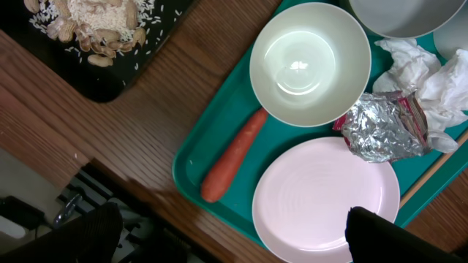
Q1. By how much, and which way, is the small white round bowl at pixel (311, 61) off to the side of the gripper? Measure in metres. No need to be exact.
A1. 0.09 m to the right.

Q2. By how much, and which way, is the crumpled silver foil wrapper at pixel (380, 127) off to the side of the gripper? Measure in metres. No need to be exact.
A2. 0.16 m to the right.

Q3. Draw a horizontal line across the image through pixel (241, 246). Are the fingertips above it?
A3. Yes.

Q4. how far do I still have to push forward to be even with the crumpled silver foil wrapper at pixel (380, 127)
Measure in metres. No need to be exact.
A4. 0.16 m.

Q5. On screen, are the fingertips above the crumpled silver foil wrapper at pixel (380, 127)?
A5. No.

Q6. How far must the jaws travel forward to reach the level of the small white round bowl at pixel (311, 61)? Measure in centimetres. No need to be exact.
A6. 21 cm.

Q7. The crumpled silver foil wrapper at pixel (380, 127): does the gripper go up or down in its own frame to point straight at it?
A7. Down.

